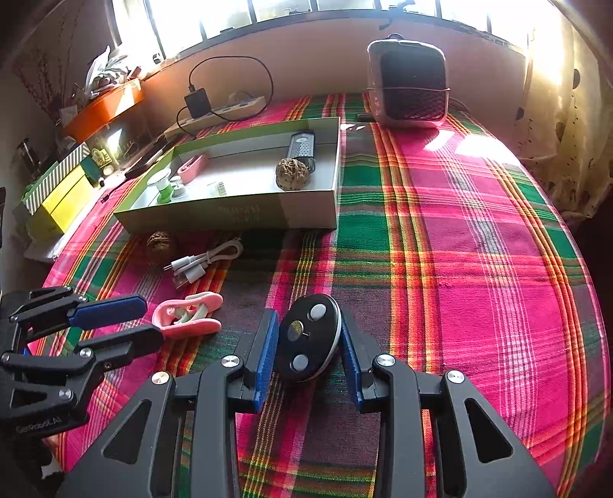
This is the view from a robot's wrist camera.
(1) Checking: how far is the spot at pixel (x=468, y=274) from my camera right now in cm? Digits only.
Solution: 13.0
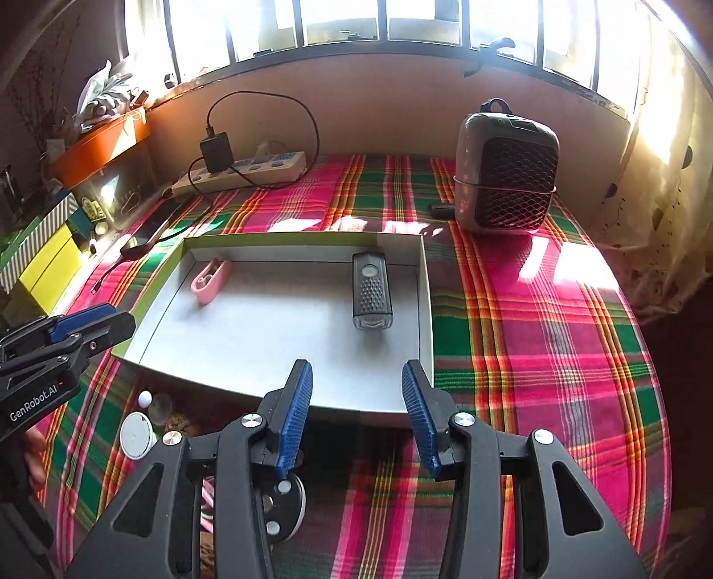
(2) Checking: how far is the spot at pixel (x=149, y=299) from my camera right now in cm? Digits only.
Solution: 20.3
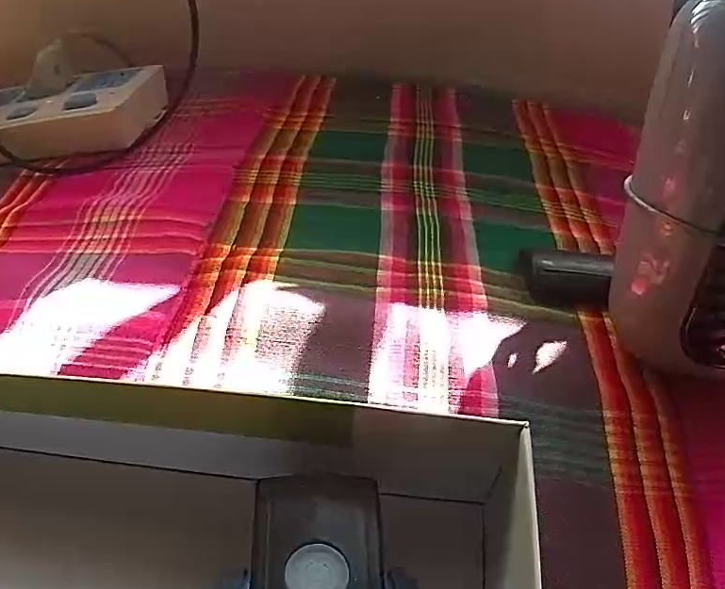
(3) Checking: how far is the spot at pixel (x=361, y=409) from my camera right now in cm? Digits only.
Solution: 12.0
